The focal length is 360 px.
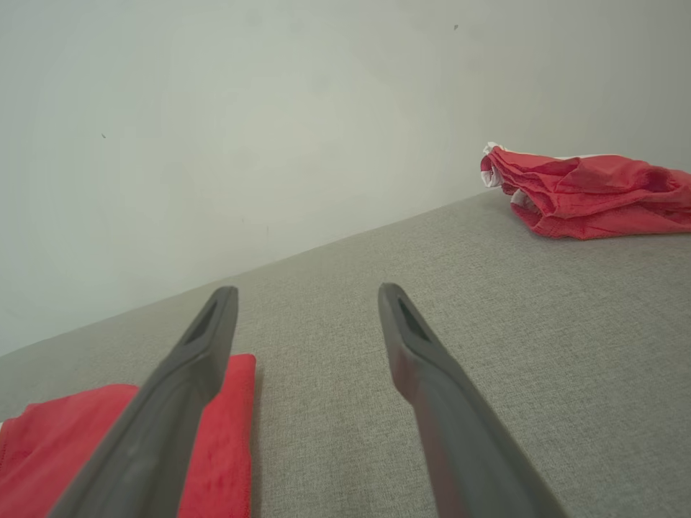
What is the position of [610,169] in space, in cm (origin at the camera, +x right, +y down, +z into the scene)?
(20.3, -6.8, 28.8)

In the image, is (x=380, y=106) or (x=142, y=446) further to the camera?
(x=380, y=106)

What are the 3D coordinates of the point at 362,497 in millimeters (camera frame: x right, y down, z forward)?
(8, 117, 166)

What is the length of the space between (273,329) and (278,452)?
12.9cm

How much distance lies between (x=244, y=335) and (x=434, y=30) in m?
0.52

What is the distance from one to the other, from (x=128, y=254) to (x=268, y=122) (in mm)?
361

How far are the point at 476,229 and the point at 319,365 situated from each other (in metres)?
0.22

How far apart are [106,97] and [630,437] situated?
2.387 feet

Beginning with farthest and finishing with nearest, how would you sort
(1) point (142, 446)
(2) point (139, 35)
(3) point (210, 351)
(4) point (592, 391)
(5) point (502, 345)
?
(2) point (139, 35) > (5) point (502, 345) > (4) point (592, 391) > (3) point (210, 351) > (1) point (142, 446)

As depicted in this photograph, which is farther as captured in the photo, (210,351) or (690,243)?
(690,243)

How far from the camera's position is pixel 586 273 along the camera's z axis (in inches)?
10.65

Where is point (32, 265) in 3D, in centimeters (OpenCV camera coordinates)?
(-61.0, 1.1, 64.1)

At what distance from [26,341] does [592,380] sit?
96.1 centimetres

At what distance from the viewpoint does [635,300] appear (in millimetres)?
236

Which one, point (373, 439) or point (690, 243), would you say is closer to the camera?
point (373, 439)

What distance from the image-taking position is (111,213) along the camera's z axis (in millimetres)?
619

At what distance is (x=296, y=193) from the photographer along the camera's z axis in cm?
63.0

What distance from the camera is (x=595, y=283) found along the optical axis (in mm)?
258

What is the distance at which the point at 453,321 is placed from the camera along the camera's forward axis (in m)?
0.26

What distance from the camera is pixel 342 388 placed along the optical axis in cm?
23.1

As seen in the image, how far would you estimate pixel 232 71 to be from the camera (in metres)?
0.55

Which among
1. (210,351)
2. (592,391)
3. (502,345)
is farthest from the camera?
(502,345)

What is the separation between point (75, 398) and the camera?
0.830 ft
